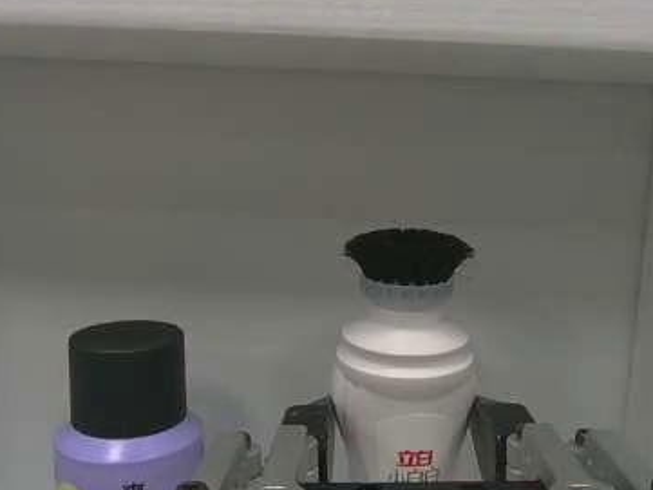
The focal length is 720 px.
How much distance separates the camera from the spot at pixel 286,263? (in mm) About 259 millimeters.
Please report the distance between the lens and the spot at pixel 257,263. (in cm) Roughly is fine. The depth is 26 centimeters.
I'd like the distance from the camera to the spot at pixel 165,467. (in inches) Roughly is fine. 8 inches, roughly.
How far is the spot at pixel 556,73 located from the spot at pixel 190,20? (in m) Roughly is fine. Roughly 0.11 meters.
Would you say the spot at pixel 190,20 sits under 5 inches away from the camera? no
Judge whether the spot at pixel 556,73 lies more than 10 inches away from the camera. no
